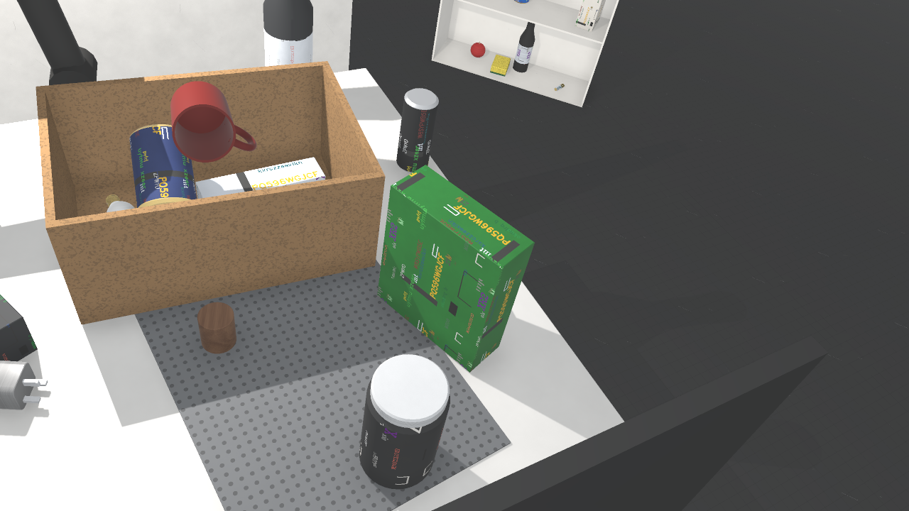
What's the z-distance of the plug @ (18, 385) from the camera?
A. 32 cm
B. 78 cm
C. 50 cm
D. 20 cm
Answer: B.
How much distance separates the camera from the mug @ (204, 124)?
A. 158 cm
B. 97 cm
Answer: B.
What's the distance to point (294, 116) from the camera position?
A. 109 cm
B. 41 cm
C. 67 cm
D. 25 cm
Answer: A.
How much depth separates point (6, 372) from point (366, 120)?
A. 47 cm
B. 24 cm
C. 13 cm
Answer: A.
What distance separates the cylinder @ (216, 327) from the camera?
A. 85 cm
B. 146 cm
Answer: A.
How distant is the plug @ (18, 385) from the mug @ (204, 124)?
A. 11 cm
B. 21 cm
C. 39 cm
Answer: C.
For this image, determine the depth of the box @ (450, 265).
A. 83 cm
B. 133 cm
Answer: A.
